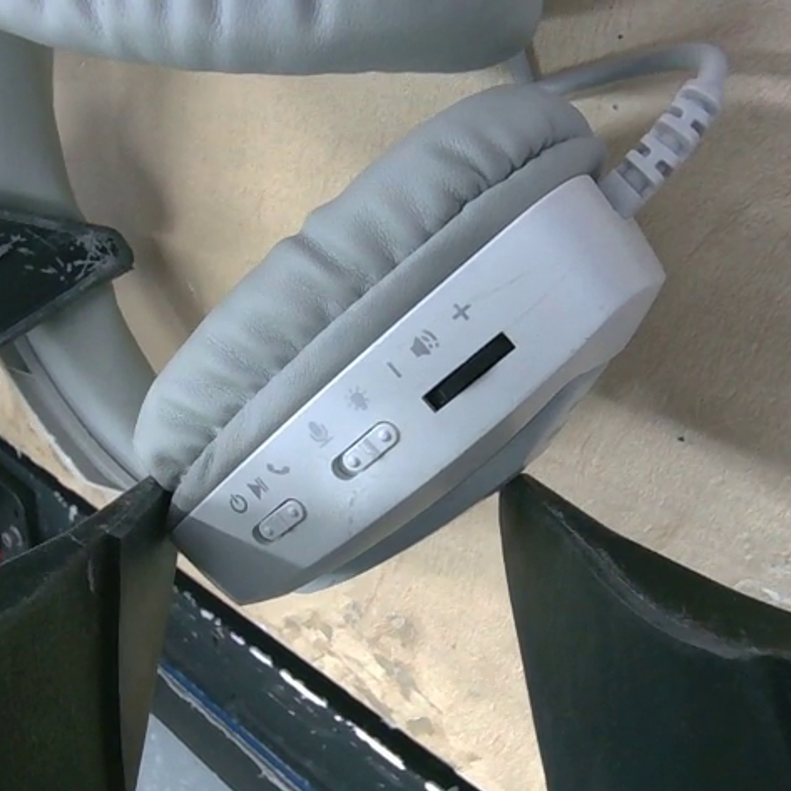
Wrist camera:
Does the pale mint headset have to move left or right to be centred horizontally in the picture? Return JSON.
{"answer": "right"}
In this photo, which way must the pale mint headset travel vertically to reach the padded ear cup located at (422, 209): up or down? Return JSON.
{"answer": "up"}
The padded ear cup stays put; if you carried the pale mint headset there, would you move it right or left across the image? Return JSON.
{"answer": "right"}
